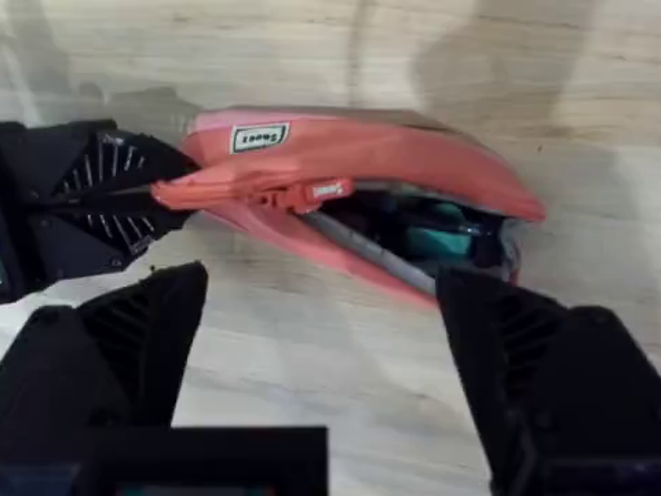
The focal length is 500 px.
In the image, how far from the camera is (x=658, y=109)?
0.934ft

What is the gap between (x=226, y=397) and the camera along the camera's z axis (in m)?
0.454

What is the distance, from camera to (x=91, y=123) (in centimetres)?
28.4

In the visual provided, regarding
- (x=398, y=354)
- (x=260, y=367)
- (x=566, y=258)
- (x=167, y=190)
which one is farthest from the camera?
(x=260, y=367)

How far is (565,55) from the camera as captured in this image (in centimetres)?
28.5

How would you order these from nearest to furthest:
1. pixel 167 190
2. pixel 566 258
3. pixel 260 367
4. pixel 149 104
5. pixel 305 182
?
pixel 305 182, pixel 167 190, pixel 566 258, pixel 149 104, pixel 260 367

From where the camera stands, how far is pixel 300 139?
288 millimetres

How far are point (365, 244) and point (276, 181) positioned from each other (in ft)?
0.188

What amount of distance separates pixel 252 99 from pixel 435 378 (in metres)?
0.247

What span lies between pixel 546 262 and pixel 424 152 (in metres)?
0.136

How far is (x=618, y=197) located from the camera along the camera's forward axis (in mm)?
308

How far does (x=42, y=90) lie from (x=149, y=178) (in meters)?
0.157

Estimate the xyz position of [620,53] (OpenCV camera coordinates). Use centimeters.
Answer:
(15.9, -10.7, 27.8)

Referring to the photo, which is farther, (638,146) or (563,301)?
(563,301)

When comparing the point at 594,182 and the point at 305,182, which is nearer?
the point at 305,182

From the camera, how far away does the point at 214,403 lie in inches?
18.13

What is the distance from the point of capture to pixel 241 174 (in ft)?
0.860

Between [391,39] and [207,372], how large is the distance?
0.314 metres

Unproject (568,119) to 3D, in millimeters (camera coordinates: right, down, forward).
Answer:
(139, -76, 297)

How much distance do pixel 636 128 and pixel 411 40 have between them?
0.457 feet

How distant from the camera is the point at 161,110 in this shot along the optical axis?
1.166 feet

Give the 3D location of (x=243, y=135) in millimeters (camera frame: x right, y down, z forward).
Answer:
(-53, -69, 305)
